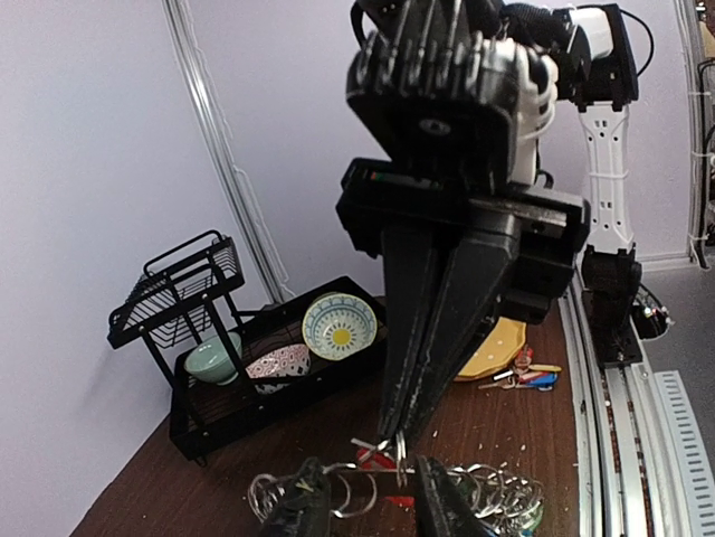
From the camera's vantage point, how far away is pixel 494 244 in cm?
12.0

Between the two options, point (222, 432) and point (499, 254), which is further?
point (222, 432)

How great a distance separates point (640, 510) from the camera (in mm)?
264

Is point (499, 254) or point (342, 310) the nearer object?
point (499, 254)

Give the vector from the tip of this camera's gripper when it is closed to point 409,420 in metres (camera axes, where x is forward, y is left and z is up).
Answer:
(0.027, -0.013, 0.005)

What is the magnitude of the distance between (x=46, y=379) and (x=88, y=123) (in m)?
0.461

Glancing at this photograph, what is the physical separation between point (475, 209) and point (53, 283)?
2.130 feet

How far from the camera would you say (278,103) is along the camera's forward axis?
29.24 inches

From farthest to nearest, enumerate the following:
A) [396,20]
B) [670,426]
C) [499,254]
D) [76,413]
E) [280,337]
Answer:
[280,337], [76,413], [670,426], [499,254], [396,20]

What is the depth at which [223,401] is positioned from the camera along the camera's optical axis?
621mm

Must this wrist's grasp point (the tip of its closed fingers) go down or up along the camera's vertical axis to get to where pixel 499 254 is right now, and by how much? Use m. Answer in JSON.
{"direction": "up", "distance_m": 0.061}

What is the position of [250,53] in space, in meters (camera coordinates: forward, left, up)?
(0.699, 0.259, 0.498)

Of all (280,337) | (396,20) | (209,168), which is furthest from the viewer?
(209,168)

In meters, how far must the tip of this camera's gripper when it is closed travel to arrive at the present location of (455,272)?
0.068

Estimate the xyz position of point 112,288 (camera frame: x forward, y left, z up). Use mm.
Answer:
(573, 464, -15)

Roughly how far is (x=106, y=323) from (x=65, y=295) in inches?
3.74

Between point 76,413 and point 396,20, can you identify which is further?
point 76,413

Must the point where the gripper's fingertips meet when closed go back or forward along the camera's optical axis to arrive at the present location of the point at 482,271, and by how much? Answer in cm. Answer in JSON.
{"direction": "forward", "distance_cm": 2.6}

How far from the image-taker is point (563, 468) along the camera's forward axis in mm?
349

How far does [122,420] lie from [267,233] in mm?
565

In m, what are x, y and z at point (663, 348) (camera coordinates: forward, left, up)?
(0.431, -0.434, -0.101)

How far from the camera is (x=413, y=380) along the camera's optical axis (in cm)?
12.2

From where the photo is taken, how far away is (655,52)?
443mm

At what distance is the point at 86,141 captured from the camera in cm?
52.7

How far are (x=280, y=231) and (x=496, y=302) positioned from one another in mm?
837

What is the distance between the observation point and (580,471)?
13.26 inches

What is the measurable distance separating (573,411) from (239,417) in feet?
1.502
